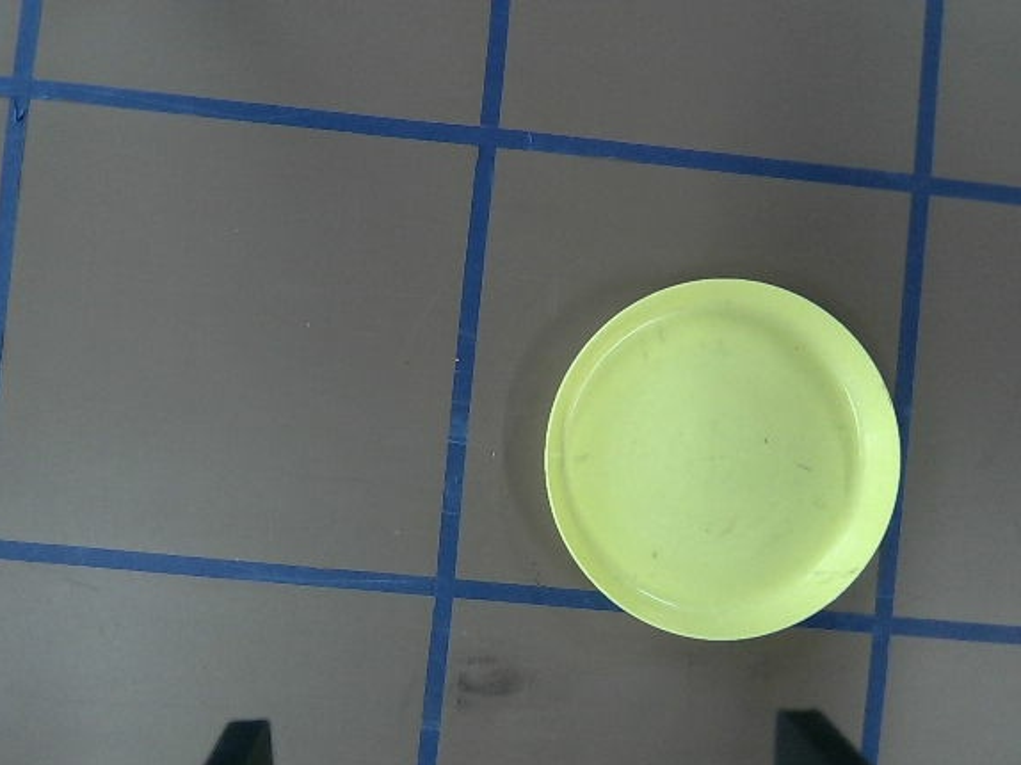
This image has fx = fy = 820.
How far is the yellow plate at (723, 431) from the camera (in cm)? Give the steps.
Physical span ≈ 18.3 cm
Opposite edges: (722, 280), (722, 637)
Apparent span = 637 - 280 = 357 px
Depth = focal length * physical span / apparent span = 820 * 18.3 / 357 = 42.0 cm
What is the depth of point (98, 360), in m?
0.421
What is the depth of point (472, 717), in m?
0.432
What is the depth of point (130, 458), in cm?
42.2
